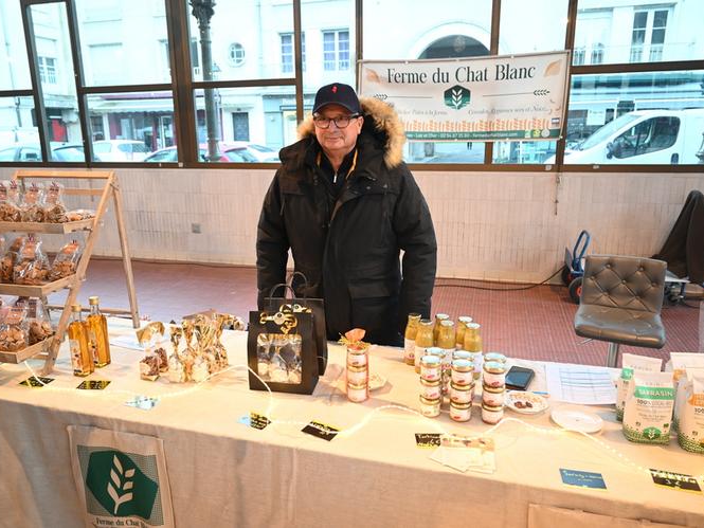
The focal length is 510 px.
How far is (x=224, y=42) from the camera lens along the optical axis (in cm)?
552

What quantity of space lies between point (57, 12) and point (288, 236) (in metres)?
5.63

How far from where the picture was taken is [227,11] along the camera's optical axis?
216 inches

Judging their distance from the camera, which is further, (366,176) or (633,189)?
(633,189)

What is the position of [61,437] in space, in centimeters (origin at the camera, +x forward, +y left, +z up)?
(154, 89, -53)

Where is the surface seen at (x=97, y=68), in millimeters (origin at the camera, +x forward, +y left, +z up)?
(5899, 2957, 2278)

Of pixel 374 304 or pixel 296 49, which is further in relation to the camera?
pixel 296 49

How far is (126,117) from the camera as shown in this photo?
5.94 metres

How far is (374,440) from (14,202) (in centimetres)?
152

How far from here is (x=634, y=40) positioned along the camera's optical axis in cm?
458

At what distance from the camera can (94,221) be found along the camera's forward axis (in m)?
1.91

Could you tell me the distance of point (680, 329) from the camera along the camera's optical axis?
399cm

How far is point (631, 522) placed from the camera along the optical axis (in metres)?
1.14

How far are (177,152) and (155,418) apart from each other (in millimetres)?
4916

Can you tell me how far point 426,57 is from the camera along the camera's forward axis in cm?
498

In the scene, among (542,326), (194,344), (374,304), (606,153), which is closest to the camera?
(194,344)

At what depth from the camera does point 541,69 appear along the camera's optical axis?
4653 mm

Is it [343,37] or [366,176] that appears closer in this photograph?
[366,176]

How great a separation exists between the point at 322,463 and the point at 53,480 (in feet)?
3.05

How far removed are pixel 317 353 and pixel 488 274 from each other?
3.96 meters

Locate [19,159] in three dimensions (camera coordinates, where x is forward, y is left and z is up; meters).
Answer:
(6.46, 4.25, 1.34)

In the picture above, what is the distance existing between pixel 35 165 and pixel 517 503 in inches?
273

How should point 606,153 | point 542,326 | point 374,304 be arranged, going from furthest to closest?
point 606,153
point 542,326
point 374,304
